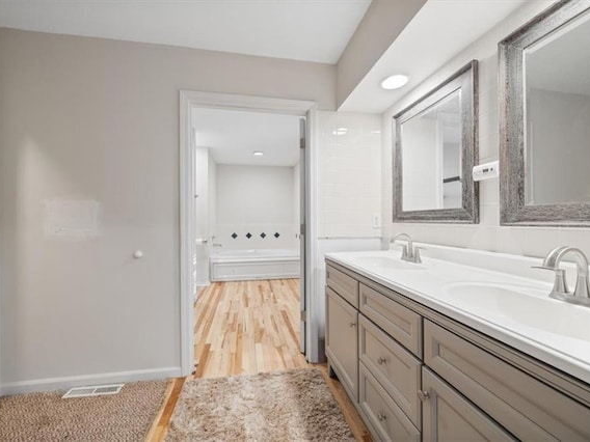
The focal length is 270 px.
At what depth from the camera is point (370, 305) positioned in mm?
1323

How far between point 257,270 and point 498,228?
13.4 ft

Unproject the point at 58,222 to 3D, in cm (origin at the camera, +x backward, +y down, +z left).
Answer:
(-178, 1, 162)

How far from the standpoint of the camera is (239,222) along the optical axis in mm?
5787

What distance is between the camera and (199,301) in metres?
3.69

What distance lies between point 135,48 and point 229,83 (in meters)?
0.68

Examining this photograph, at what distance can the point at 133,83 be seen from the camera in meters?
1.87

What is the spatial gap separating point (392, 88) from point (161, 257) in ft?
6.61

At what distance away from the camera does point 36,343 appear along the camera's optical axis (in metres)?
1.74

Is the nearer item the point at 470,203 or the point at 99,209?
the point at 470,203

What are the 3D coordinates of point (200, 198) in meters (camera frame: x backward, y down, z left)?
(-4.42, -0.38, 1.59)

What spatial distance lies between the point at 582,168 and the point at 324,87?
169cm

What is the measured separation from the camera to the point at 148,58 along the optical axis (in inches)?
74.3

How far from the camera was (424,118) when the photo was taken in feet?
5.88

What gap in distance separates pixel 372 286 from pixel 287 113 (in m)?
1.52

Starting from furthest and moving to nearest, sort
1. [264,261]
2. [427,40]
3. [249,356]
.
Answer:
1. [264,261]
2. [249,356]
3. [427,40]

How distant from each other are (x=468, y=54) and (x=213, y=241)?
16.2 feet

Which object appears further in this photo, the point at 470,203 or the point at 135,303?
the point at 135,303

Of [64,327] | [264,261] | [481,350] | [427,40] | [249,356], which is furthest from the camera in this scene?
[264,261]

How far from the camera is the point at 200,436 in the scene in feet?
4.58

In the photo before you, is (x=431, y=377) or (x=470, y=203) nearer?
(x=431, y=377)

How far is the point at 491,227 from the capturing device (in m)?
1.32

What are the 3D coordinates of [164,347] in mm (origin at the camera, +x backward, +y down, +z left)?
(-1907, 918, 953)
